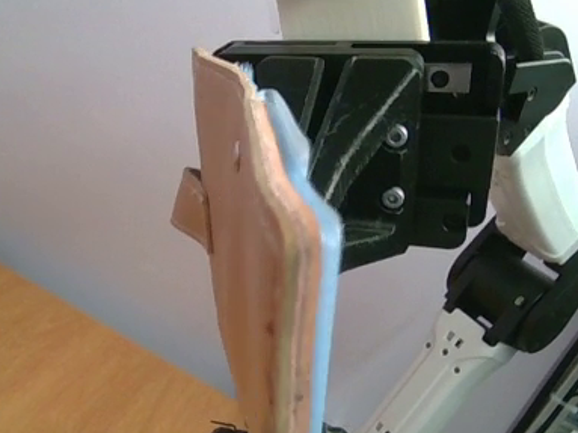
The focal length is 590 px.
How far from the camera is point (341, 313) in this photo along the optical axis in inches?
33.10

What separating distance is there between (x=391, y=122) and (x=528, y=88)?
15.6 centimetres

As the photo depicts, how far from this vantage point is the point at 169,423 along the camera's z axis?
725 millimetres

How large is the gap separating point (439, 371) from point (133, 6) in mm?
617

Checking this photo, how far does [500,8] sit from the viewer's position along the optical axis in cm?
27.9

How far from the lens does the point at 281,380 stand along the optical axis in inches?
2.71

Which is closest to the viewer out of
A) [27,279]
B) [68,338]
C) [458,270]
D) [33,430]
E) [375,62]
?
[375,62]

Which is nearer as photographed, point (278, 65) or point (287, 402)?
point (287, 402)

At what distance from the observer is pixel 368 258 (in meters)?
0.179

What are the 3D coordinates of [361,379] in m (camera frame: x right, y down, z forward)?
(0.106, 0.241, 0.861)

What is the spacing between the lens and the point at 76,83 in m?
0.839

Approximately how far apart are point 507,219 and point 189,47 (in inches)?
20.31

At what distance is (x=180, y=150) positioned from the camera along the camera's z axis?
832mm

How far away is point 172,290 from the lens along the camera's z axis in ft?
2.856

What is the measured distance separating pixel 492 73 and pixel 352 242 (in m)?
0.076

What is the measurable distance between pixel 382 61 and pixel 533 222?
0.292 metres

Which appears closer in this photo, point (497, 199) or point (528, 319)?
point (497, 199)

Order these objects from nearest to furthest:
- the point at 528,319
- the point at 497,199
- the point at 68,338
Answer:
the point at 497,199
the point at 528,319
the point at 68,338

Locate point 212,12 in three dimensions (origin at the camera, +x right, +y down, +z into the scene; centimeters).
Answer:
(-10.2, -26.8, 79.1)

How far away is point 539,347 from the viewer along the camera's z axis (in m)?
0.485

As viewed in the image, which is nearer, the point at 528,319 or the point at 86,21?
the point at 528,319

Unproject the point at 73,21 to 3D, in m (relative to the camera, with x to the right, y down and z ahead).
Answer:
(-0.299, -0.269, 0.823)

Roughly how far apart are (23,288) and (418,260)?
1.843 ft
